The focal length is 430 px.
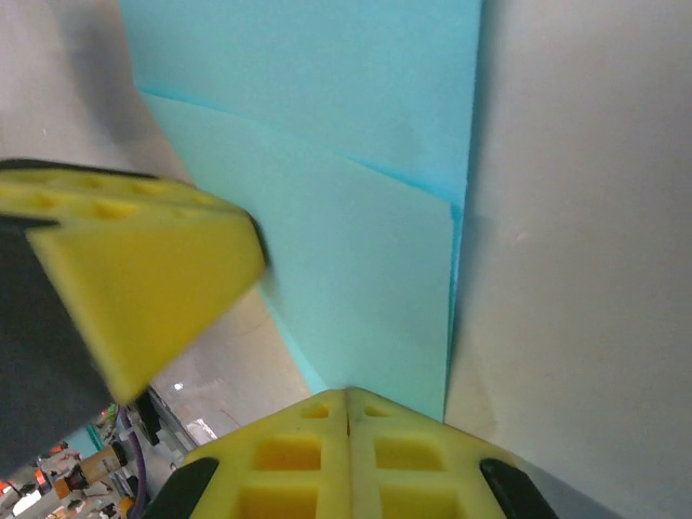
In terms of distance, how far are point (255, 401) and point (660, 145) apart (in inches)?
5.28

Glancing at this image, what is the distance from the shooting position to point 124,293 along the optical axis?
7.6 centimetres

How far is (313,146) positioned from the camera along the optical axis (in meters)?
0.07

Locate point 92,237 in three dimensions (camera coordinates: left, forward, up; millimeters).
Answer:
(42, 71, 4)

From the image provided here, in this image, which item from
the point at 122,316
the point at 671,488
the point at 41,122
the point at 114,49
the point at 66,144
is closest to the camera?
the point at 671,488

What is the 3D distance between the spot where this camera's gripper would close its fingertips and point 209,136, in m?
0.07

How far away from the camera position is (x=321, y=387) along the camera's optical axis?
0.341ft

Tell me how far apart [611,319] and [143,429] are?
1.218ft

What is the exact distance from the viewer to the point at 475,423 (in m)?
0.07

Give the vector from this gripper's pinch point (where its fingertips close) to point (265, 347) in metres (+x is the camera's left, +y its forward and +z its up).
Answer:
(0.023, 0.026, 0.009)

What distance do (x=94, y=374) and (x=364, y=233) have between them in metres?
0.06

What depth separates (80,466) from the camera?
2.172 feet

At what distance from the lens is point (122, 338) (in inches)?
3.00

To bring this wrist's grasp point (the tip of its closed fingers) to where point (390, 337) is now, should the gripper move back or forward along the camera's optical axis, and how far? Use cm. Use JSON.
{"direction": "back", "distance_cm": 1.8}

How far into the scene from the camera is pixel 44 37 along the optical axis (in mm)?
160

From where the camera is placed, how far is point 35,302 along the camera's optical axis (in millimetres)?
70

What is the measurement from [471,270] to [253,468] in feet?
0.14

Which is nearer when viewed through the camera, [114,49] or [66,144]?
[114,49]

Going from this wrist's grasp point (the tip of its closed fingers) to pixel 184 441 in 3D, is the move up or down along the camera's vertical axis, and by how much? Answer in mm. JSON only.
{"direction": "down", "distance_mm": 88}

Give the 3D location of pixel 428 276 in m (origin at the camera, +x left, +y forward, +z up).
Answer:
(-0.013, 0.064, -0.002)

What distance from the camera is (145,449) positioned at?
0.41 meters

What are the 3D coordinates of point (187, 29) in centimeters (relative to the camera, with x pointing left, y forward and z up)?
(3.2, 8.6, 4.7)

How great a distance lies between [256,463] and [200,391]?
138 millimetres

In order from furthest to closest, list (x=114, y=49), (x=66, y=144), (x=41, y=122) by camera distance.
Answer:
1. (x=41, y=122)
2. (x=66, y=144)
3. (x=114, y=49)

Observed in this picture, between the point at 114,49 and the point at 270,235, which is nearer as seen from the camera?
the point at 270,235

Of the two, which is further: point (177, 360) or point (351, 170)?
point (177, 360)
